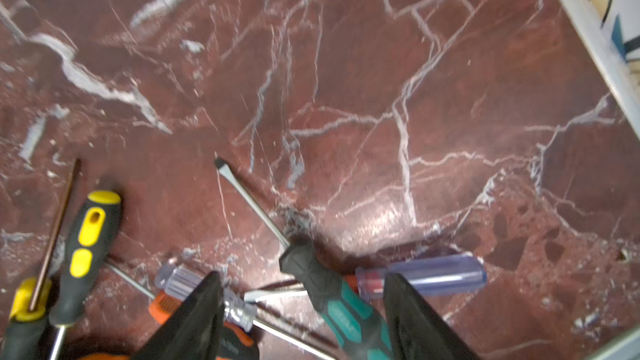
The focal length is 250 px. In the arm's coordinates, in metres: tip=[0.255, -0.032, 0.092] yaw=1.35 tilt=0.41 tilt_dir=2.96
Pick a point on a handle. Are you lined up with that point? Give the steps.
Handle: pixel (93, 230)
Spot straight below the gripper: (305, 214)
Offset right in the picture ≈ -0.139 m
Offset up in the picture ≈ -0.006 m
Picture right, in the arm's axes = (cos(yaw), sin(yaw)) = (cos(1.35), sin(1.35)) = (0.219, 0.976)
Picture up, in the arm's axes = (-sin(yaw), cos(yaw)) = (-0.976, 0.219)
Move = offset right * picture right + offset up * picture up = -0.139 * (0.219, 0.976) + (-0.006) * (-0.976, 0.219) = (-0.025, -0.137) m
Target = tip + move = (0.255, -0.032) + (-0.025, -0.137) = (0.230, -0.169) m
Length of the move = sqrt((-0.025)^2 + (-0.137)^2) = 0.139 m
Lined up (within 0.02 m)? 0.139 >= 0.02, so no
